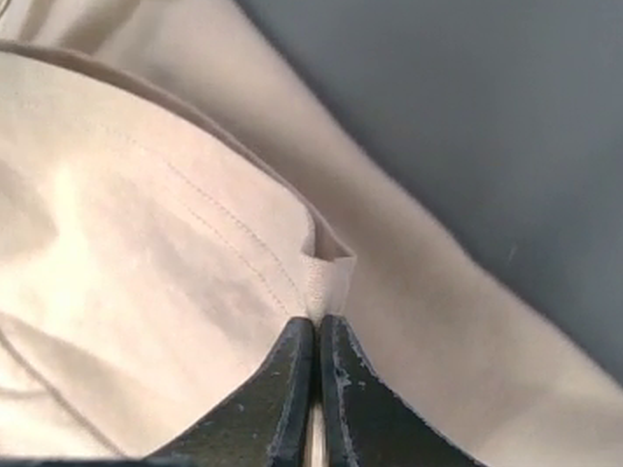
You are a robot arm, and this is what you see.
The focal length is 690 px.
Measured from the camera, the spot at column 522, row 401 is 8.1 in away.
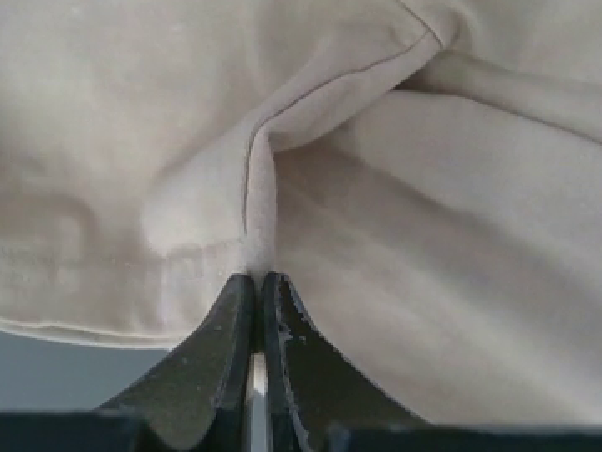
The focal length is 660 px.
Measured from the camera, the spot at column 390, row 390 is 7.4 in away.
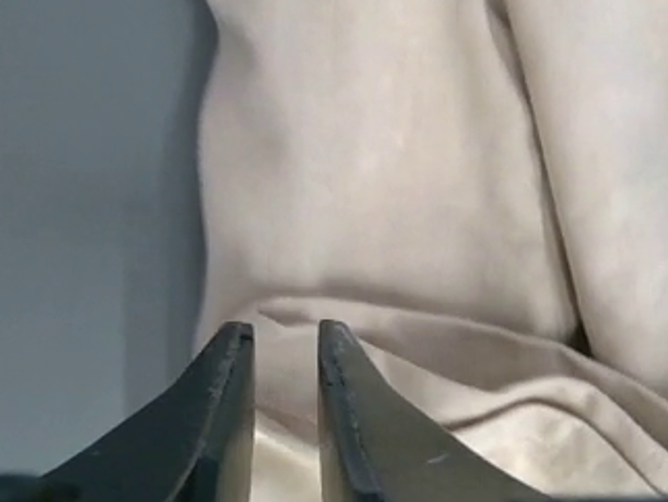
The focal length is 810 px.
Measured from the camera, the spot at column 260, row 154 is 6.6 in away.
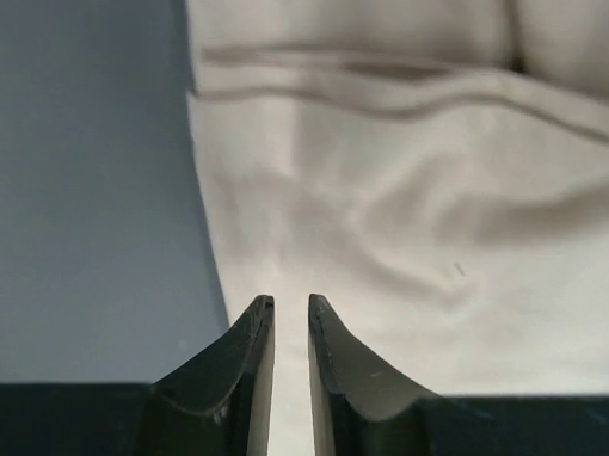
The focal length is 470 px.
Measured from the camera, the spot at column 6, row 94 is 5.3 in away.
